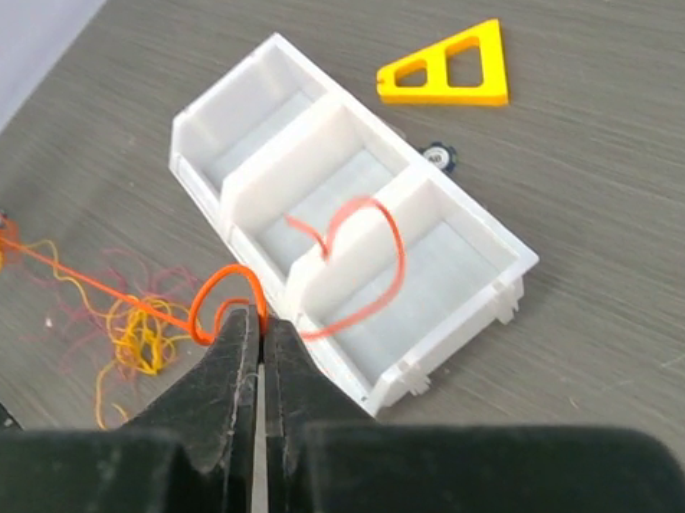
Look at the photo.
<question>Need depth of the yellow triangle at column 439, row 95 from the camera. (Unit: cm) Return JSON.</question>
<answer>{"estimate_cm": 62.3}</answer>
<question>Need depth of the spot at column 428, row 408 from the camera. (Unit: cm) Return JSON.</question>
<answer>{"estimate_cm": 51.2}</answer>
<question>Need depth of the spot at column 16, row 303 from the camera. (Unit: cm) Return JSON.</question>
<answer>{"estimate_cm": 70.4}</answer>
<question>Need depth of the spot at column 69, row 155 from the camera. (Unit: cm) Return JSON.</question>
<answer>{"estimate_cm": 78.4}</answer>
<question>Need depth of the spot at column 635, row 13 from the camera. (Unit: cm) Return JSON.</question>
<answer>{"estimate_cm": 61.2}</answer>
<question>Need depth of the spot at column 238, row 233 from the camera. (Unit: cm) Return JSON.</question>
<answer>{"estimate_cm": 58.6}</answer>
